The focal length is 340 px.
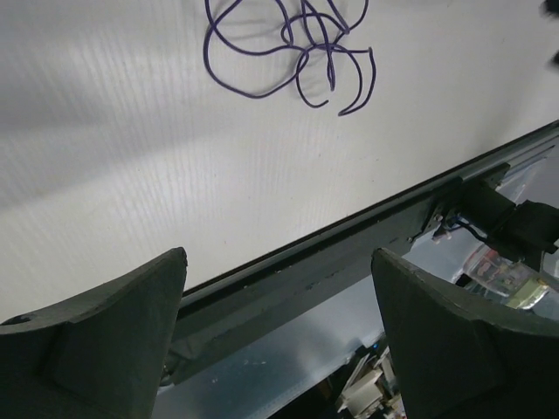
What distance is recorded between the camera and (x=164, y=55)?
164 mm

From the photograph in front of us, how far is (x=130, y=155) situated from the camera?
0.19 meters

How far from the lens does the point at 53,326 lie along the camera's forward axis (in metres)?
0.07

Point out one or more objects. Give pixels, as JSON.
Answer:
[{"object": "strands", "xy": [297, 44]}]

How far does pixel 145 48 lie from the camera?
15.7cm

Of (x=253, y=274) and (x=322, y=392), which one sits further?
(x=322, y=392)

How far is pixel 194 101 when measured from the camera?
188mm

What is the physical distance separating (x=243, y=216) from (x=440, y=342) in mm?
207

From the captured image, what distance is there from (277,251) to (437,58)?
224 mm

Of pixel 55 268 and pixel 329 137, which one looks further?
pixel 329 137

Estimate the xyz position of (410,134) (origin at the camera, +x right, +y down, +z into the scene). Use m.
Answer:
(0.128, -0.080, 0.342)

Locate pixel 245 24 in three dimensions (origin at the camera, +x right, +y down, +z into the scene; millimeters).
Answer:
(-19, -99, 177)

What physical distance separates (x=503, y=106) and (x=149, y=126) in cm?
43.9

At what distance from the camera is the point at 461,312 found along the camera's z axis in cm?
7.7

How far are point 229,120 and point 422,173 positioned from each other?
292 mm

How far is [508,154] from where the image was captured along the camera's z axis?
569mm

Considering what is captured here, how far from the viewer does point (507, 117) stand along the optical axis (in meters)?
0.46

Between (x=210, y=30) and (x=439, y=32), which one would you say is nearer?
(x=210, y=30)
